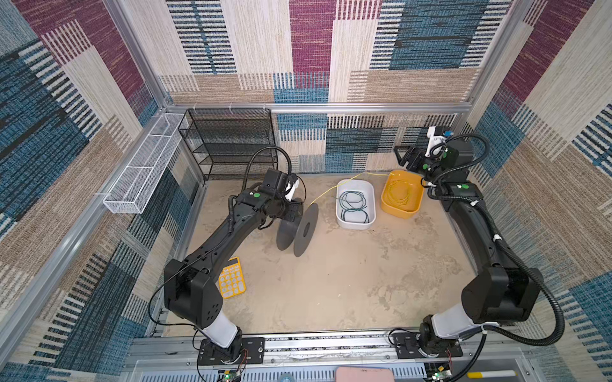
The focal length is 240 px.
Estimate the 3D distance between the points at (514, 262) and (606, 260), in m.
0.328
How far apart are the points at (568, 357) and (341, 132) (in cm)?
101.1
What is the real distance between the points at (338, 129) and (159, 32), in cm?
72.0
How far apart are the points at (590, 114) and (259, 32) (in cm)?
91.1
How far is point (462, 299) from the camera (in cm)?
51.0
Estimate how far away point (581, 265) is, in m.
0.596
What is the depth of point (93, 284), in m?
0.631
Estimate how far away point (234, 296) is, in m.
0.846
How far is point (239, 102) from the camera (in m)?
0.961
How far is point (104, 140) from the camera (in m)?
0.681
